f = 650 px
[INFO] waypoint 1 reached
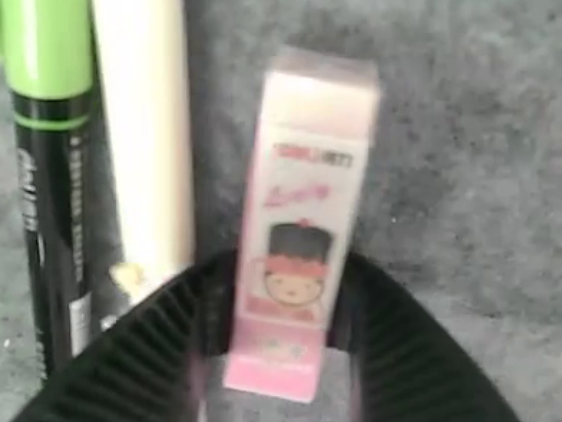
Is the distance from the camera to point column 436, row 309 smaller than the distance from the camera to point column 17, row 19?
nope
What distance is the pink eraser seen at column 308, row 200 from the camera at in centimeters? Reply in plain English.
Looks like 10.2 cm.
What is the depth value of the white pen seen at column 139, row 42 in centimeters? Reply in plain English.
9.7 cm.
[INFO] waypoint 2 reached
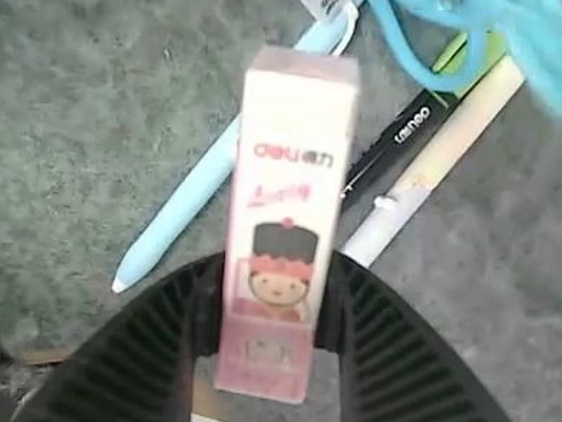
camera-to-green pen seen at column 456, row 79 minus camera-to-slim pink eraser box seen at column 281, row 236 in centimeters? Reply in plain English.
That's about 11.2 cm.
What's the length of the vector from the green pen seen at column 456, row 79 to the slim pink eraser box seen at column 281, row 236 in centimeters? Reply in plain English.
Around 13.7 cm.
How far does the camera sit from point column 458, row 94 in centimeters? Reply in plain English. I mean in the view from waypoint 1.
Roughly 10.6 cm.
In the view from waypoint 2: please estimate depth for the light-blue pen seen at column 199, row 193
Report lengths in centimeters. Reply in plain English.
23.6 cm.
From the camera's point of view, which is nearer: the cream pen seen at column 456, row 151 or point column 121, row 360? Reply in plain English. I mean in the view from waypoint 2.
point column 121, row 360
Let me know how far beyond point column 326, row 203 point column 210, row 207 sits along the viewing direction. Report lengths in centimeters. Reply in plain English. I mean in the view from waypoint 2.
Around 13.4 cm, I think.
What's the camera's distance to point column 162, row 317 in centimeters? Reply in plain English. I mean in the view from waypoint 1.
Around 10.8 cm.
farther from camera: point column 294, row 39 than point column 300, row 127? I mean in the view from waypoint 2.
yep
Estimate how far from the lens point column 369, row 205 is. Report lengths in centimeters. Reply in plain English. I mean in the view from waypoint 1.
Estimated at 12.0 cm.
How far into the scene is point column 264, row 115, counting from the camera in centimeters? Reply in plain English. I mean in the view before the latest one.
Roughly 9.5 cm.
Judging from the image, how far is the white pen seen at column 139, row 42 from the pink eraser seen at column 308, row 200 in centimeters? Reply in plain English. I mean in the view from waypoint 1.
Around 3.5 cm.
